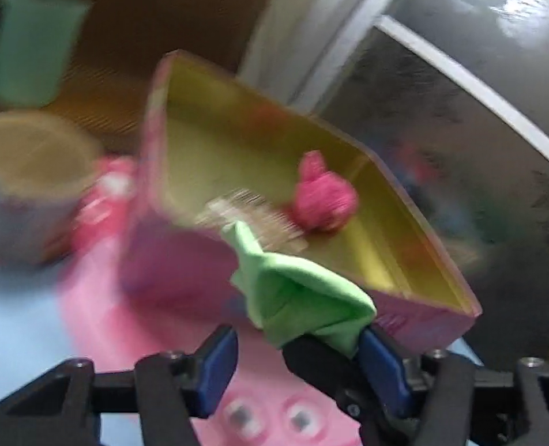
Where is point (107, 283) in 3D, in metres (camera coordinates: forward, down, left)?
(0.236, 0.034, 0.098)

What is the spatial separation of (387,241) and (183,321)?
305mm

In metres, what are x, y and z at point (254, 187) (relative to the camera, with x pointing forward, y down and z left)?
(0.448, -0.037, 0.021)

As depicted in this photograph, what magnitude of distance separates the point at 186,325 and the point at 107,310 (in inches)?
1.97

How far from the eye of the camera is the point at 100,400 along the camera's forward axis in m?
0.088

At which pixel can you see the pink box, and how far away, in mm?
(180, 265), 225 mm

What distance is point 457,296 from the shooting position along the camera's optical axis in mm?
367

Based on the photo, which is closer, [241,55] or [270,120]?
[270,120]

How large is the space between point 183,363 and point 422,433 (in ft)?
0.206

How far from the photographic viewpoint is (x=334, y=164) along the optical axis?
0.562m

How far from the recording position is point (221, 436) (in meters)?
0.199

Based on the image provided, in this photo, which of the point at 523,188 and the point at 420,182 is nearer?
the point at 523,188

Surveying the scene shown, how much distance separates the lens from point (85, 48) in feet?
1.302

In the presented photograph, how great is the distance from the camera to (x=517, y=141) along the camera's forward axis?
50.8 centimetres

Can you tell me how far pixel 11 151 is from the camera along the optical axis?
20.1 cm

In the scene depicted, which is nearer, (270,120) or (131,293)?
(131,293)

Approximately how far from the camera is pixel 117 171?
1.092ft

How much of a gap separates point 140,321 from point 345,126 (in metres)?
0.519
